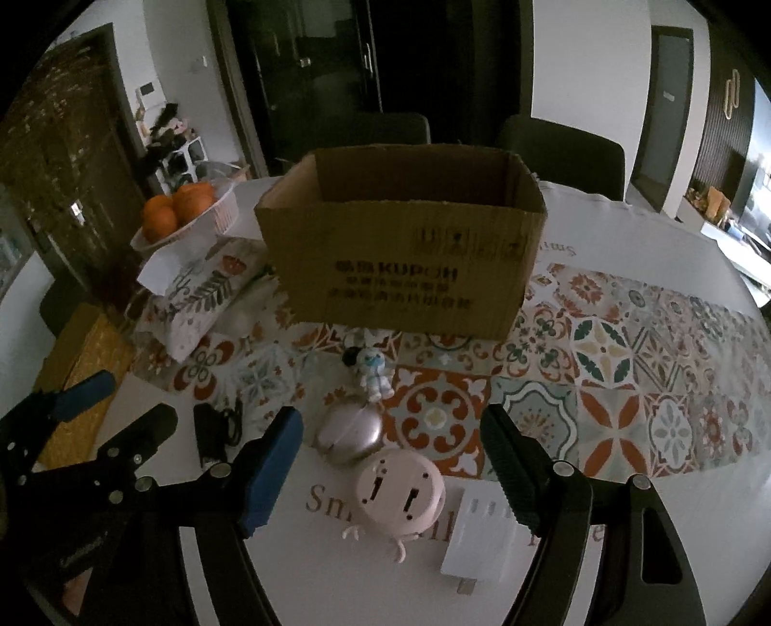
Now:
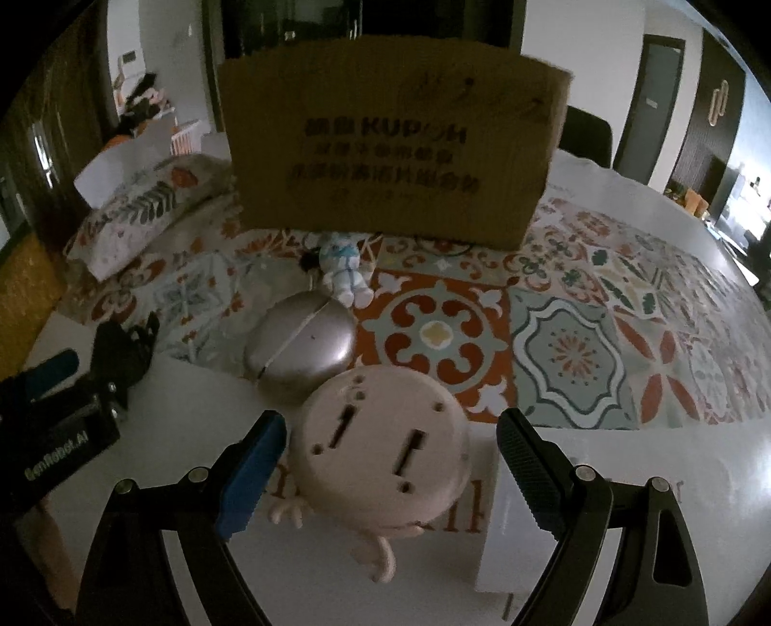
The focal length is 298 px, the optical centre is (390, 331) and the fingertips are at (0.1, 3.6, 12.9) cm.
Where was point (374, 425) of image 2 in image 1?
[392, 486]
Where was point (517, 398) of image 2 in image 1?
[484, 462]
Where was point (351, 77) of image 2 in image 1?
[366, 234]
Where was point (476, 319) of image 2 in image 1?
[464, 405]
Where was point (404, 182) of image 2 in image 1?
[414, 303]
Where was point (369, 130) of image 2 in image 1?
[384, 271]
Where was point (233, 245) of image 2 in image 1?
[289, 337]
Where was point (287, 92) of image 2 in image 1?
[317, 241]
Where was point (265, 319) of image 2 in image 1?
[327, 418]
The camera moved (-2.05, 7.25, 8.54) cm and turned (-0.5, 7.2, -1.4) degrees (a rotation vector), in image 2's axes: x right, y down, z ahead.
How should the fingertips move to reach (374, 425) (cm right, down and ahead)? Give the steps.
Match in image 1: (392, 486)
Lens distortion: too large to triangulate
Depth: about 10.1 cm
Right of the camera = (x - centre x) * depth / focal length = (374 - 390) * 10.1 / 298 = -0.5 cm
Down from the camera = (y - centre y) * depth / focal length = (425 - 331) * 10.1 / 298 = 3.2 cm
Offset = (right, down, depth) - fingertips = (-0.5, 3.2, 10.1) - (0.1, 3.6, 12.9) = (-0.6, -0.4, -2.8) cm
Would closing now pinch that exact spot? maybe
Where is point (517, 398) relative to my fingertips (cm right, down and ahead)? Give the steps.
Match in image 1: (484, 462)
Lens distortion: noticeable, but triangulation still works here
Without the rotation = (484, 462) rotated by (0.5, -7.2, 1.4) degrees = (441, 457)
Disparity in x = 441 - 517 = -76 px
Pixels from centre = 441 - 390 = 51 px
Depth = (focal length * move right - pixels from centre * move ahead) / disparity = (298 * (-2.05) - 51 * 8.54) / (-76) = (-610.9 - 435.54) / (-76) = -1046.44 / (-76) = 13.8 cm
Right of the camera: about 6.4 cm
Down from the camera: about 3.4 cm
Offset = (right, down, depth) - fingertips = (6.4, 3.4, 13.8) - (0.1, 3.6, 12.9) = (6.3, -0.2, 0.9) cm
Would closing now pinch that exact spot? no
